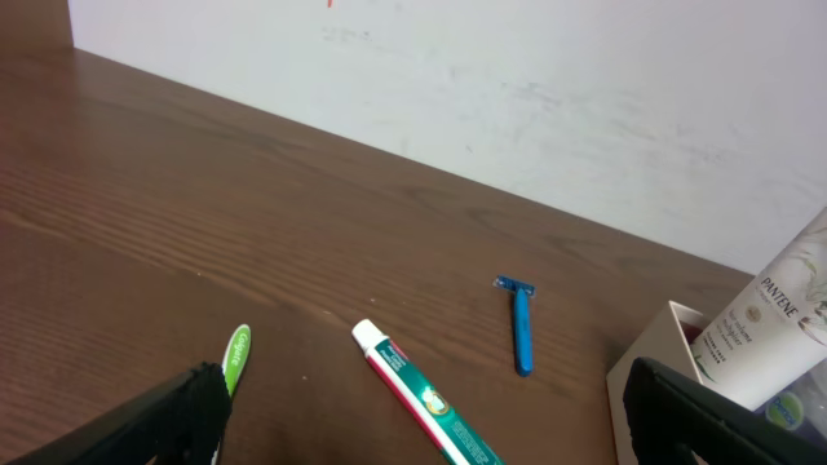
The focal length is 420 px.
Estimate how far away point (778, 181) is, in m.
0.555
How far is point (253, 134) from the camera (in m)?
0.538
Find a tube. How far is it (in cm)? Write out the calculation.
Pixel: (455, 438)
Endpoints: (410, 411), (434, 390)
Size in pixels = √((434 − 410)² + (411 − 390)²) = 32 px
Physical size ≈ 2.0 cm
Distance from the camera = focal length × physical size / size in pixels = 420 × 2.0 / 32 = 26.2 cm
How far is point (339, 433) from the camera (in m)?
0.249
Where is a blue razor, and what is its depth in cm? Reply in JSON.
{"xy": [523, 289], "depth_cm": 40.5}
